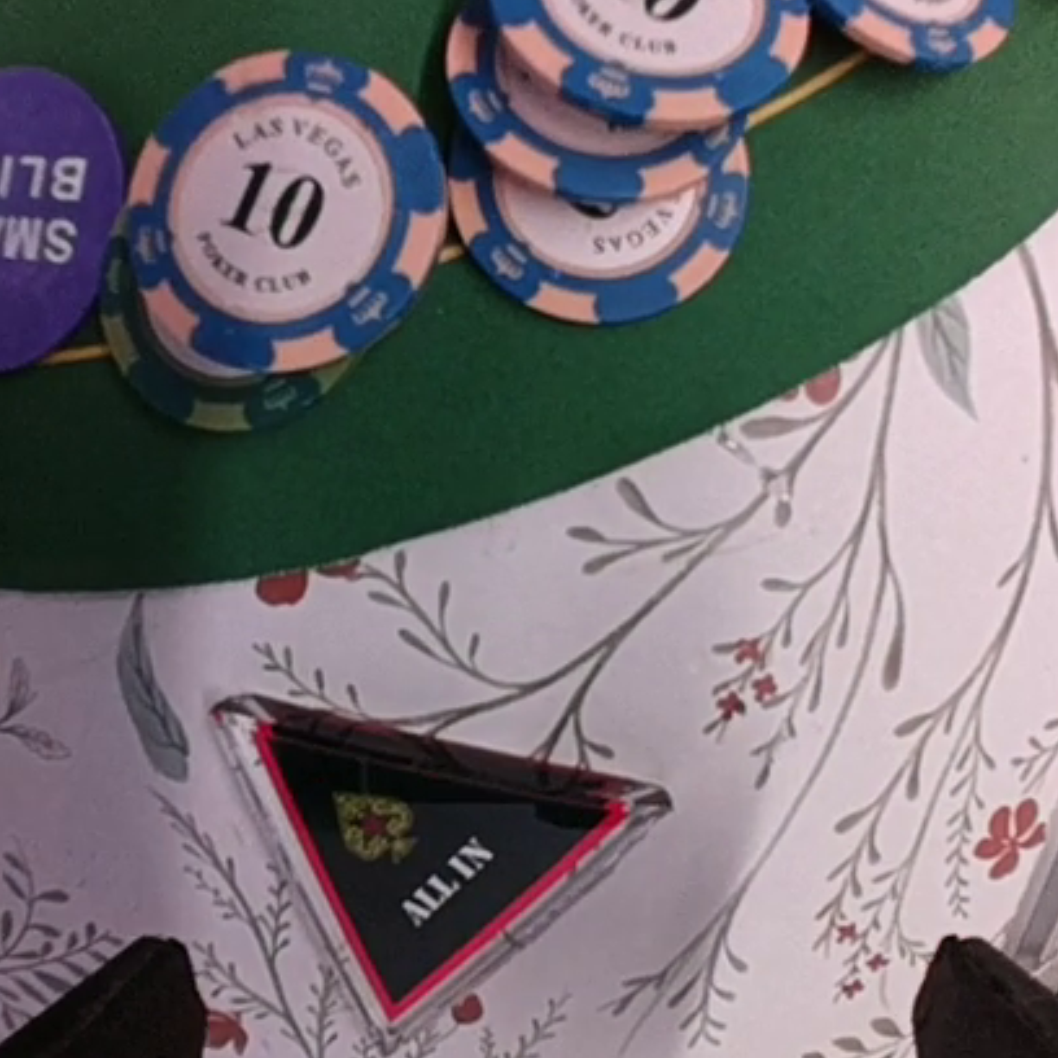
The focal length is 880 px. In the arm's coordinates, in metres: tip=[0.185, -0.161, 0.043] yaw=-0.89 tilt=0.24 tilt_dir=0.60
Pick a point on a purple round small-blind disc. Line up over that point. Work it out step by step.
Purple round small-blind disc: at (6, 185)
Going straight down, the gripper lands at: (555, 844)
Offset right in the picture ≈ -0.080 m
Offset up in the picture ≈ 0.100 m
Picture right, in the arm's axes = (cos(yaw), sin(yaw)) = (cos(-0.89), sin(-0.89)) = (0.629, -0.777)
Picture up, in the arm's axes = (-sin(yaw), cos(yaw)) = (0.777, 0.629)
Move = offset right * picture right + offset up * picture up = -0.080 * (0.629, -0.777) + 0.100 * (0.777, 0.629) = (0.027, 0.125) m
New position = tip + move = (0.185, -0.161) + (0.027, 0.125) = (0.212, -0.036) m
Distance to move = sqrt(0.027^2 + 0.125^2) = 0.128 m
Lined up to begin with (within 0.02 m)? 0.128 >= 0.02, so no
